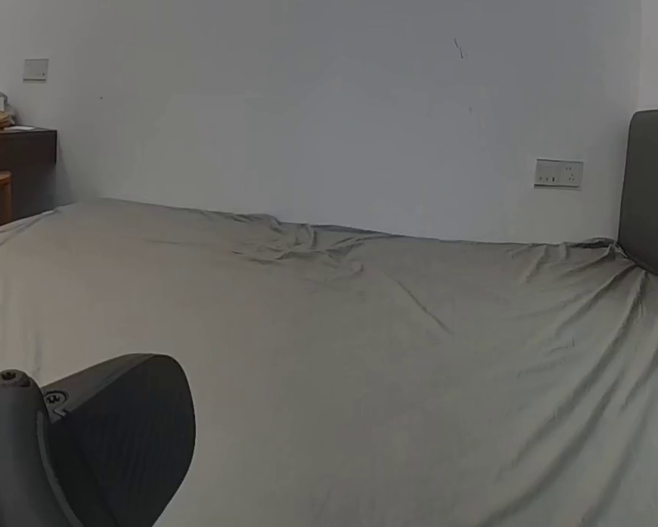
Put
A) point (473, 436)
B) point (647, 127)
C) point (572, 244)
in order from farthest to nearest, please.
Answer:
point (572, 244) > point (647, 127) > point (473, 436)

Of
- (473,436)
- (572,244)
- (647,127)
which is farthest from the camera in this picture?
(572,244)

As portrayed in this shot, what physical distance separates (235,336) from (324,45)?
1016 mm

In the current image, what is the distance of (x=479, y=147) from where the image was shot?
52.07 inches

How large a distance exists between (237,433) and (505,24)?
4.509 ft

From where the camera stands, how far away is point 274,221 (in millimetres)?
1509

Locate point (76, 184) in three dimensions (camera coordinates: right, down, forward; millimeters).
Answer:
(-1097, -257, 1663)

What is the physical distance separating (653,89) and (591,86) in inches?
8.73

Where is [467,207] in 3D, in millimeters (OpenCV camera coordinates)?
(464, -181, 1393)

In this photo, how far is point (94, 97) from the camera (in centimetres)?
152.8

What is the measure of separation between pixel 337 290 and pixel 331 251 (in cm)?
28.3

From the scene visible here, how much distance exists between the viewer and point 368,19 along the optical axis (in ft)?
4.13

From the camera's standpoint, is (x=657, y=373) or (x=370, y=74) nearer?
(x=657, y=373)

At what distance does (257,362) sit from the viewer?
697 millimetres

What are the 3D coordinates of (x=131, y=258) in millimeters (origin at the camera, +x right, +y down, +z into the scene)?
(-512, 12, 1067)

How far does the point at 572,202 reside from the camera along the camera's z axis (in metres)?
1.32

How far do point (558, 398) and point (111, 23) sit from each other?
6.091 feet

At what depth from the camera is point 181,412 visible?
9.7 centimetres

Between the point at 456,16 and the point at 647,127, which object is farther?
the point at 456,16

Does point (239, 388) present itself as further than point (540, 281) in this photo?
No

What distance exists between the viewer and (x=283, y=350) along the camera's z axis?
28.87 inches

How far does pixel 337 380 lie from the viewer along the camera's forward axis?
657 millimetres

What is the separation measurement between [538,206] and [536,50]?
0.55 metres
